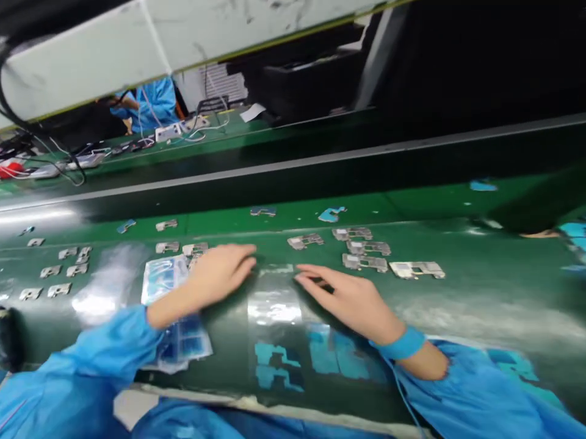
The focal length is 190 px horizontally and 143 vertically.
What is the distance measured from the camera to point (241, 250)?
0.34 meters

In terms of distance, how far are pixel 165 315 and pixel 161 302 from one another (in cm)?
2.7

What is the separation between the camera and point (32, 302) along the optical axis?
0.931 ft

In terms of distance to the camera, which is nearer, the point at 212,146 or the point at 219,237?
the point at 219,237

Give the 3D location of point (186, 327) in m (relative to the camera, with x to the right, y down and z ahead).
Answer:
(-0.184, 0.272, 0.315)

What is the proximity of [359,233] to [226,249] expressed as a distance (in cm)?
29.9

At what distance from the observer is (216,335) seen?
0.33 m

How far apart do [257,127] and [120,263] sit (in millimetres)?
921

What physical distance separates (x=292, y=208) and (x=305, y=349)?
384 millimetres

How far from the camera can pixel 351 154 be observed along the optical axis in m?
0.71

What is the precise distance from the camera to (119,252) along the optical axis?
1.342 ft

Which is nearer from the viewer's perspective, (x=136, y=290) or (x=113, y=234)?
(x=136, y=290)

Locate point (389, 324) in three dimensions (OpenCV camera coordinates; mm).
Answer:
(113, 179, 320)

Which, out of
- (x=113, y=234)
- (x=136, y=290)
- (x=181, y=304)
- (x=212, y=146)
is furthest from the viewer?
(x=212, y=146)

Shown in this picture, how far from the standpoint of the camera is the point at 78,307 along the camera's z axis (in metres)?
0.30

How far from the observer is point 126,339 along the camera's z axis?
19.4cm

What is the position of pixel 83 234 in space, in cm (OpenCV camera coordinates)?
(-67.6, 6.8, 44.4)

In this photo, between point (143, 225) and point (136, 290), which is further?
point (143, 225)

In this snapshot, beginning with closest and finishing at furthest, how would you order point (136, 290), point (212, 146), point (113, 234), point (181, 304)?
point (181, 304), point (136, 290), point (113, 234), point (212, 146)

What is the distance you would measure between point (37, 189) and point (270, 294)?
1.61 metres

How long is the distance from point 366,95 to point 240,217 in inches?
30.22

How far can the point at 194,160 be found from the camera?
1.20 m

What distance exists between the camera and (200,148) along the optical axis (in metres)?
0.83
